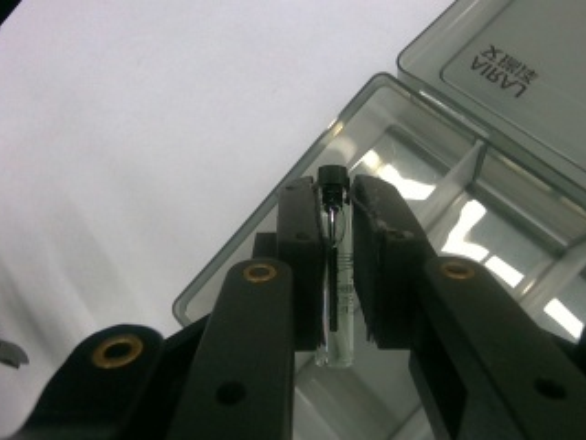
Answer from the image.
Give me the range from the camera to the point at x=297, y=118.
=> ~0.212 metres
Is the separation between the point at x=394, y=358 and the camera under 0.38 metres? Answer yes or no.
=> yes
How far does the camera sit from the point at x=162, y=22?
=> ~0.258 metres
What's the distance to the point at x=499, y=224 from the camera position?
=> ~0.167 metres
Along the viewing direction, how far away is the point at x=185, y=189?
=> ~0.227 metres
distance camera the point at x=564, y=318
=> ~0.153 metres
